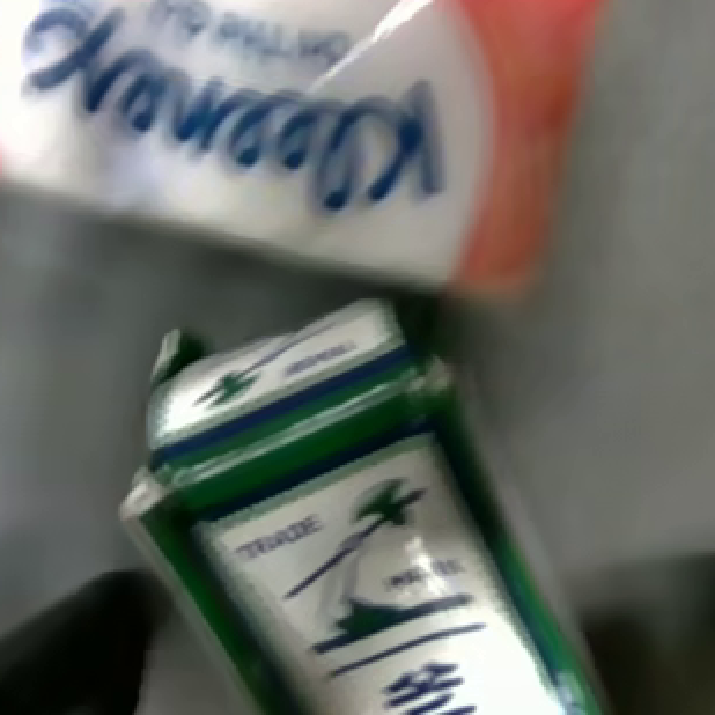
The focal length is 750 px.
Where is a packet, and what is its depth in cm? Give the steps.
Location: (315, 514)
Edge pixels: (214, 632), (496, 498)
Apparent span = sqrt((496 - 214)**2 + (632 - 498)**2) = 312 px
True span ~ 2.8 cm
Distance = focal length * true span / apparent span = 750 * 2.8 / 312 = 6.7 cm
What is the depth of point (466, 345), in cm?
8.9
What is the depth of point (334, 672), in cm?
6.8
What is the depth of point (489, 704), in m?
0.070
